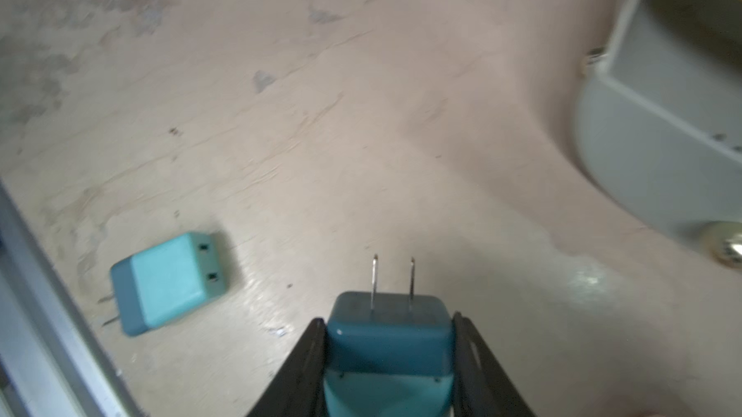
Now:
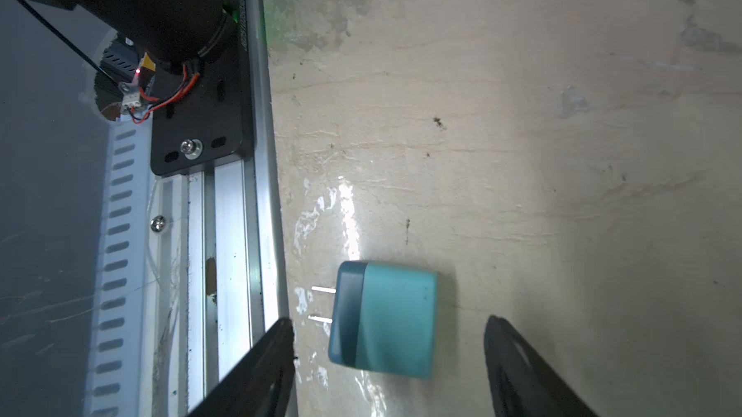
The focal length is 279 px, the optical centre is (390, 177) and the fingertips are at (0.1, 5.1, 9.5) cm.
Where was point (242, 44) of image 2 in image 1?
out of view
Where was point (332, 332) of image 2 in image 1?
[122, 316]
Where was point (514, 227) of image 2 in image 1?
[252, 175]
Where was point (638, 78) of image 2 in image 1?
[295, 51]
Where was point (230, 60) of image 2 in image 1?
out of view
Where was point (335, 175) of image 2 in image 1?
[98, 212]
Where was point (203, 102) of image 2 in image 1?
out of view
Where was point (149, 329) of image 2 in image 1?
out of view
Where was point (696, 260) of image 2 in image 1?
[354, 141]
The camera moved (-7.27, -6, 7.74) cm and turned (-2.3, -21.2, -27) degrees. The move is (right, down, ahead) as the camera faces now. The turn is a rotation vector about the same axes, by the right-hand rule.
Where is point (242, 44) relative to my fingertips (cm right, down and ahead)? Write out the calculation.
Match in image 1: out of view, so can't triangulate
Depth by eye ≈ 20.2 cm
Right of the camera ≈ -10.7 cm
Down from the camera ≈ -9.0 cm
From the fingertips = (right, down, depth) − fingertips = (-10.7, -9.0, 20.2) − (0.1, 5.1, 9.5) = (-10.8, -14.1, 10.7) cm
Would closing now pinch that exact spot? no
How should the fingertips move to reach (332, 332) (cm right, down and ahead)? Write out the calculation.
Match in image 1: (122, 316)
Lens distortion: small
Without the rotation = (122, 316) rotated by (2.3, 21.2, 27) degrees = (252, 189)
Disparity in y = 189 − 332 = -143 px
Pixels from centre = 189 − 177 = 12 px
Depth = (focal length × move down − pixels from centre × move ahead) ÷ disparity = (279 × (-6) − 12 × 7.74) ÷ (-143) = (-1674 − 92.88) ÷ (-143) = -1766.88 ÷ (-143) = 12.4 cm
Right of the camera ≈ -2.5 cm
Down from the camera ≈ 6.5 cm
From the fingertips = (right, down, depth) − fingertips = (-2.5, 6.5, 12.4) − (0.1, 5.1, 9.5) = (-2.6, 1.4, 2.9) cm
Would closing now pinch that exact spot? no
